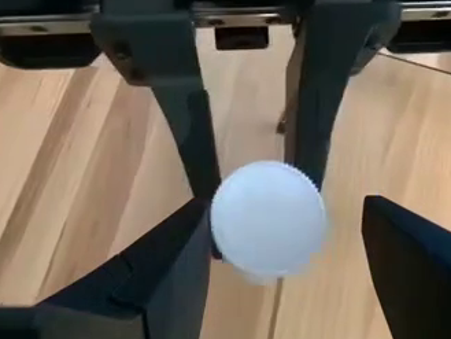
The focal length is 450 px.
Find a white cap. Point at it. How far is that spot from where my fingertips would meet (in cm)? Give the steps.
Where the fingertips would meet: pixel (296, 214), depth: about 10.9 cm
White cap: pixel (266, 217), depth: about 10.1 cm
Forward = object depth - fingertip depth = 10.1 - 10.9 = -0.8 cm
Right of the fingertips: about -0.8 cm
Down from the fingertips: about -0.1 cm
Straight-line distance = sqrt(forward^2 + right^2 + down^2) = sqrt((-0.8)^2 + (-0.8)^2 + (-0.1)^2) = 1.1 cm
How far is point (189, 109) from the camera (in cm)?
15.9
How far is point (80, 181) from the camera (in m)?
0.39
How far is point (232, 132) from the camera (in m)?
0.43
